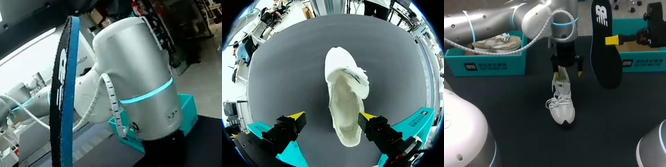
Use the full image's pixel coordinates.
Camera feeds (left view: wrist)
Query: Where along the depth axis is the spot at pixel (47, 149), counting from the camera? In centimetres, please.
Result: It's about 125.3 centimetres away.
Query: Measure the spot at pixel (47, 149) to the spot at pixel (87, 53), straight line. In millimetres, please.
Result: It comes to 4027 millimetres.
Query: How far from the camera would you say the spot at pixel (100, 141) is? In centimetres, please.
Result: Maybe 99.0 centimetres.
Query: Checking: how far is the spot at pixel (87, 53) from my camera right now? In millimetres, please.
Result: Estimated at 4975 millimetres.
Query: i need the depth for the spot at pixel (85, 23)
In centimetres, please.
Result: Its depth is about 518.3 centimetres.
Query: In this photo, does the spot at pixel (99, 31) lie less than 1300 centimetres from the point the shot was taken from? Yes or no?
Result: yes
